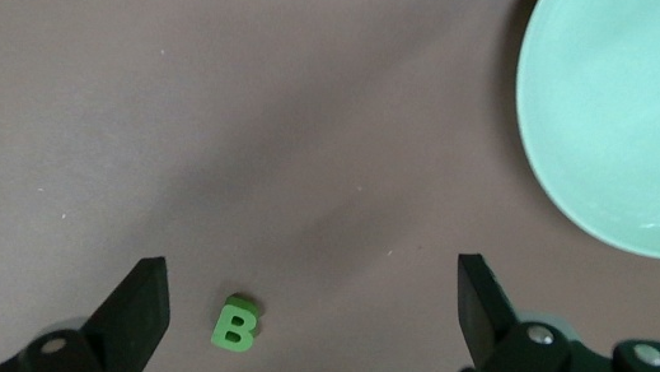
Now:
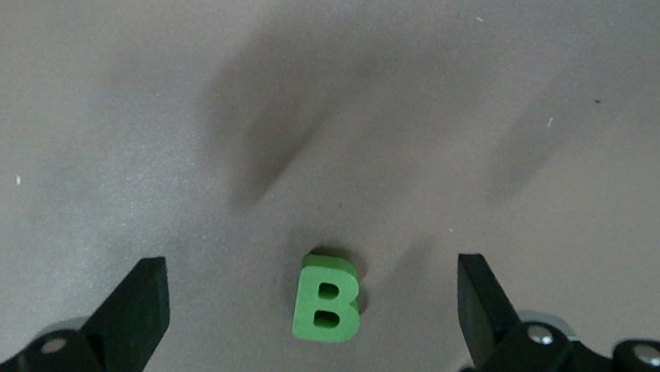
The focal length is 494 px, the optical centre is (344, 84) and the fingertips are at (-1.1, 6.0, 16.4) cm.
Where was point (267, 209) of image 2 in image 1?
[211, 265]
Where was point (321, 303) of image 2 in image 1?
[232, 327]
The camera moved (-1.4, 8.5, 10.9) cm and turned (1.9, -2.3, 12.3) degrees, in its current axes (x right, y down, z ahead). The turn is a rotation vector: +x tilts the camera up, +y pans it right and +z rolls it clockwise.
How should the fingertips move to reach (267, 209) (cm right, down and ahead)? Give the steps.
Match in image 1: (211, 265)
Lens distortion: small
With the camera's turn undone = (211, 265) rotated by (-1.9, 2.3, -12.3) degrees = (274, 304)
Parallax in y = 304 - 209 = 95 px
Pixels from centre = 304 - 84 = 220 px
Depth = (focal length * move down - pixels from centre * move ahead) / parallax = (494 * 8.5 - 220 * 10.9) / 95 = (4199 - 2398) / 95 = 1801 / 95 = 19.0 cm
Right of the camera = (x - centre x) * depth / focal length = (267 - 344) * 19.0 / 494 = -3.0 cm
Down from the camera = (y - centre y) * depth / focal length = (209 - 84) * 19.0 / 494 = 4.8 cm
Offset = (right, down, depth) - fingertips = (-3.0, 4.8, 19.0) - (-1.1, 6.0, 16.4) = (-1.9, -1.2, 2.6) cm
Would the fingertips close on that exact spot? no
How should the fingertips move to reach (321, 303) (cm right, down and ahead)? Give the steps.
Match in image 1: (232, 327)
Lens distortion: small
With the camera's turn undone = (232, 327) rotated by (-1.9, 2.3, -12.3) degrees = (307, 363)
Parallax in y = 363 - 303 = 60 px
Pixels from centre = 363 - 84 = 279 px
Depth = (focal length * move down - pixels from centre * move ahead) / parallax = (494 * 8.5 - 279 * 10.9) / 60 = (4199 - 3041.1) / 60 = 1157.9 / 60 = 19.3 cm
Right of the camera = (x - centre x) * depth / focal length = (321 - 344) * 19.3 / 494 = -0.9 cm
Down from the camera = (y - centre y) * depth / focal length = (303 - 84) * 19.3 / 494 = 8.6 cm
Offset = (right, down, depth) - fingertips = (-0.9, 8.6, 19.3) - (-1.1, 6.0, 16.4) = (0.2, 2.6, 2.9) cm
Would the fingertips close on that exact spot? no
